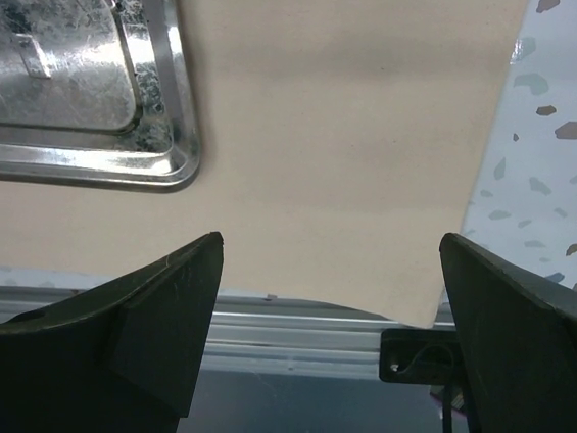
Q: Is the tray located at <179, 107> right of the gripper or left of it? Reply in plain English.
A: Easy: left.
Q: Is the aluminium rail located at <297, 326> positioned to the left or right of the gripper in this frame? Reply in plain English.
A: left
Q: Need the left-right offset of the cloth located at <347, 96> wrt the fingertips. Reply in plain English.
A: 0.8 centimeters to the right or so.
